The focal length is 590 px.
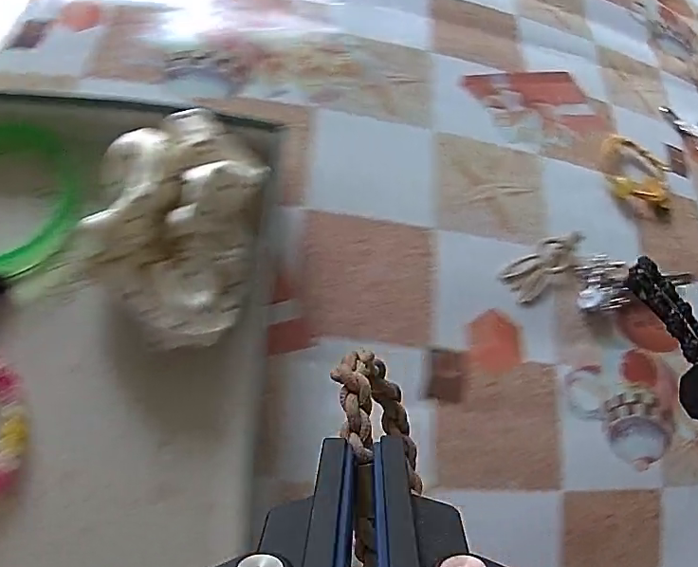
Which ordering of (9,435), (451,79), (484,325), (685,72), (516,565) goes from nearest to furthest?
(9,435) → (516,565) → (484,325) → (451,79) → (685,72)

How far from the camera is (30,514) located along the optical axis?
0.196m

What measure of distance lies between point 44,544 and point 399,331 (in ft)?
0.597

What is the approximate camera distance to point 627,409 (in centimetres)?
27.8

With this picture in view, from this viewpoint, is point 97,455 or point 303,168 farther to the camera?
point 303,168

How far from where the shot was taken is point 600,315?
297mm

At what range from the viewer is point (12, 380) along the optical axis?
0.692ft

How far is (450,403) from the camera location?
0.260 meters

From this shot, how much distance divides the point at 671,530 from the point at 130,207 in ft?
0.993

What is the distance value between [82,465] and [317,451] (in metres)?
0.098

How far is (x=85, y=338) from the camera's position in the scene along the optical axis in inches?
9.03

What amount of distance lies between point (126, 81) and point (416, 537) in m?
0.287

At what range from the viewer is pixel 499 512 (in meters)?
0.243

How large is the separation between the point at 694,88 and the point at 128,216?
44.1 cm

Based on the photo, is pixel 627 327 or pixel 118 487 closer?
pixel 118 487

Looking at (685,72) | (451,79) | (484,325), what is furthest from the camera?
(685,72)

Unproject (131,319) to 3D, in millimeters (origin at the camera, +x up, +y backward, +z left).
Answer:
(-15, -237, 93)

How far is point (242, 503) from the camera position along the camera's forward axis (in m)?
0.220

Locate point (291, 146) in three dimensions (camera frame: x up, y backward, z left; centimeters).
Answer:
(7.1, -29.5, 3.0)

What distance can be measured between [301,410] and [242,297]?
54 millimetres

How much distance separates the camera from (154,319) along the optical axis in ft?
0.699

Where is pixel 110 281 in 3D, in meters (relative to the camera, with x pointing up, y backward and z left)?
(0.001, -0.216, 0.093)

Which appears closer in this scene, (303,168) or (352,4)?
(303,168)
